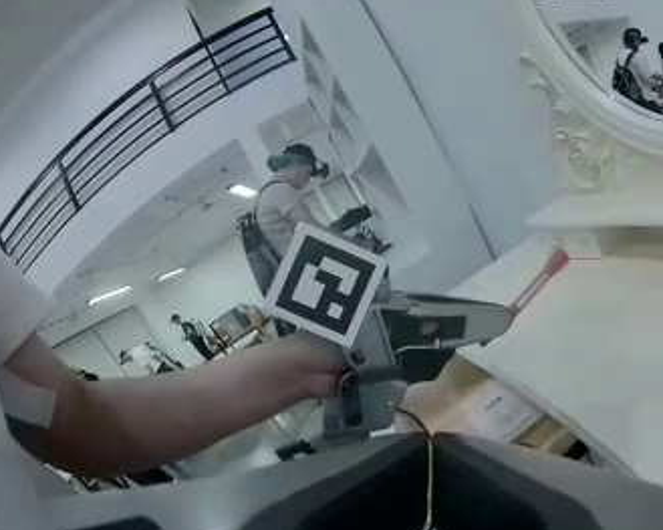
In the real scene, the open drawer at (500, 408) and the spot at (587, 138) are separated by 54.3 cm, point to point.
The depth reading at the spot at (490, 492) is 6.0 cm.
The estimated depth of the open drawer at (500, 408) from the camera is 44.9 cm.
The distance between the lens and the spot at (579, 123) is 41.9 cm.
